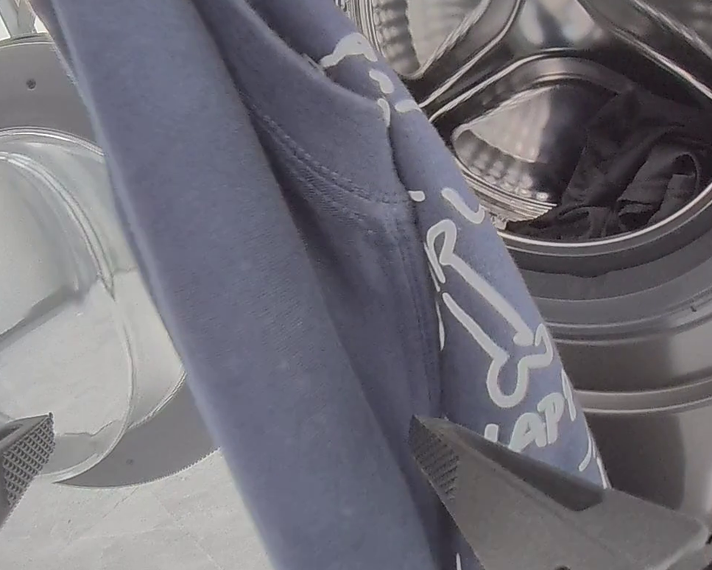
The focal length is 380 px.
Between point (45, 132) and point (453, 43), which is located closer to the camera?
point (45, 132)

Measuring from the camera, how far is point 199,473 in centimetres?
64.6

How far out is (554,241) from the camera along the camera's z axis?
0.30 meters

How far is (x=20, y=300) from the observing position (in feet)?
0.76

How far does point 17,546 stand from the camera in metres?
0.52

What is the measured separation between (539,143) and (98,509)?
3.169ft

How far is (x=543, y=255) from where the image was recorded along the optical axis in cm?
29.5

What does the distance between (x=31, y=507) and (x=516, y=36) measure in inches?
49.00

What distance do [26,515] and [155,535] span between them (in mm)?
420

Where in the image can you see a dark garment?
(632,169)

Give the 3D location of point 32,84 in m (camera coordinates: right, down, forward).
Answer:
(-0.232, -0.149, 0.188)

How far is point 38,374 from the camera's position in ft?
0.85

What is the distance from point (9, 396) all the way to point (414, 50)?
0.62 metres

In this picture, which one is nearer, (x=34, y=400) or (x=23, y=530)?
(x=34, y=400)

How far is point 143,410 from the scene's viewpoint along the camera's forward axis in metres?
0.29

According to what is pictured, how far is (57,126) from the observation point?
0.676 feet

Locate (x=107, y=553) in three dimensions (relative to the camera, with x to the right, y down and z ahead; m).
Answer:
(-0.381, 0.494, 0.505)
